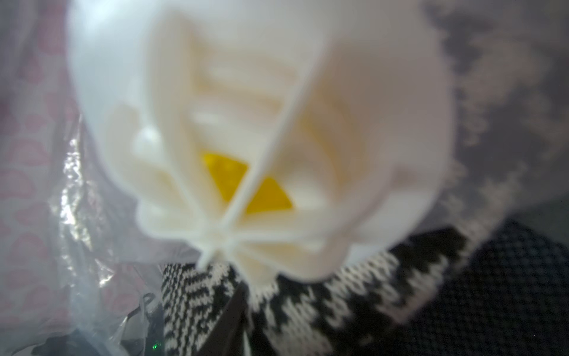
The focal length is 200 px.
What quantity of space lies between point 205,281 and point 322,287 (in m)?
0.076

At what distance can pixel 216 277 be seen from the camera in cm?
10.3

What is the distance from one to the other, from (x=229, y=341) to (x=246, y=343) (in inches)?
0.81

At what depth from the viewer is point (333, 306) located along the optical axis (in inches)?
2.39

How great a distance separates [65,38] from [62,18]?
0.032 meters

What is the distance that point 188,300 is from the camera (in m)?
0.117

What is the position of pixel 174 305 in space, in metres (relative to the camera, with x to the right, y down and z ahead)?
(-0.070, 0.077, 0.129)

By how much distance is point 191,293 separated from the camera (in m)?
0.118

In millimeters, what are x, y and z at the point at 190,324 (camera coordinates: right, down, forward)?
(-50, 74, 109)

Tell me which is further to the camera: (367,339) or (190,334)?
(190,334)

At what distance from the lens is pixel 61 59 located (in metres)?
0.401

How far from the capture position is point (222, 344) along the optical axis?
0.197ft

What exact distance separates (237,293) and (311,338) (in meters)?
0.034

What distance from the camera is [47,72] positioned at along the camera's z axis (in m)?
0.396

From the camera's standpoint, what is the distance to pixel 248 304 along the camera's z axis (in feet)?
0.256
